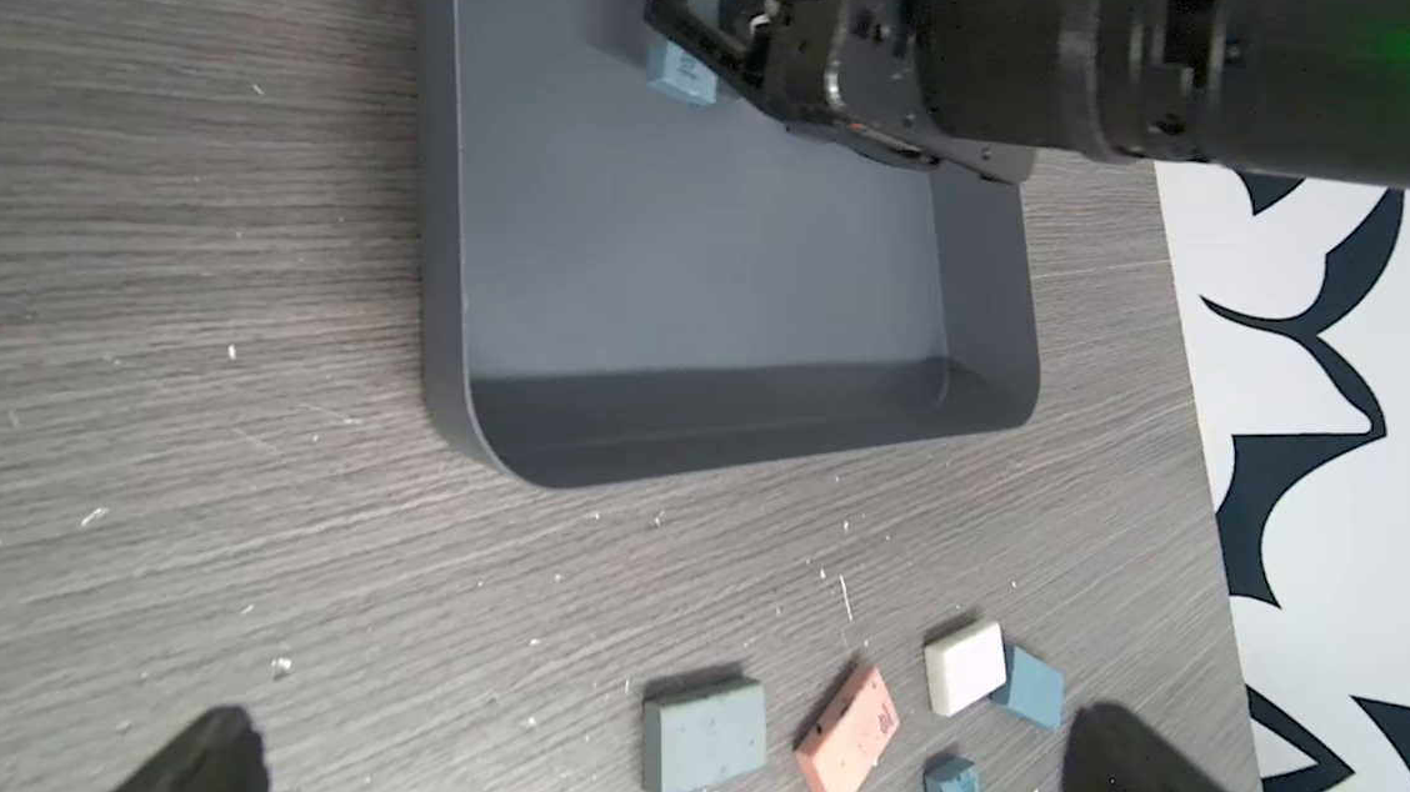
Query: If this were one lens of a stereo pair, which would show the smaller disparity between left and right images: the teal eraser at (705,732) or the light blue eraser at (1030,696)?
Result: The light blue eraser.
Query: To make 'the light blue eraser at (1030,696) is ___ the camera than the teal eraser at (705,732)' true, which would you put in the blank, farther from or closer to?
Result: Farther from.
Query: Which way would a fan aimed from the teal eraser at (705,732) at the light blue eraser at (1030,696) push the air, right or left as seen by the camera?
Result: Right.
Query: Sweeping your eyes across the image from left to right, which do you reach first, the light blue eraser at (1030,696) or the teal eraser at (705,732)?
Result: The teal eraser.
